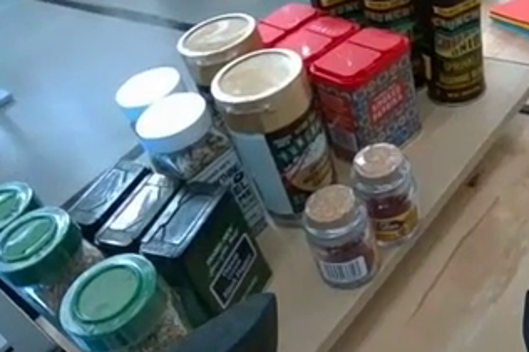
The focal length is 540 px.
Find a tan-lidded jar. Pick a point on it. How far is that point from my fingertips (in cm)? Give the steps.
Where the fingertips would meet: pixel (395, 315), depth ~ 11.0 cm
Tan-lidded jar: pixel (261, 91), depth ~ 31.4 cm
Ahead = object depth - fingertip depth = 31.4 - 11.0 = 20.4 cm
Right of the fingertips ~ -5.8 cm
Down from the fingertips ~ -9.4 cm
Straight-line distance = sqrt(ahead**2 + right**2 + down**2) = sqrt(20.4**2 + (-5.8)**2 + (-9.4)**2) = 23.2 cm
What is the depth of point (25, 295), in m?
0.275
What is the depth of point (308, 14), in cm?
43.8
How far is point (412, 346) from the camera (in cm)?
35.6
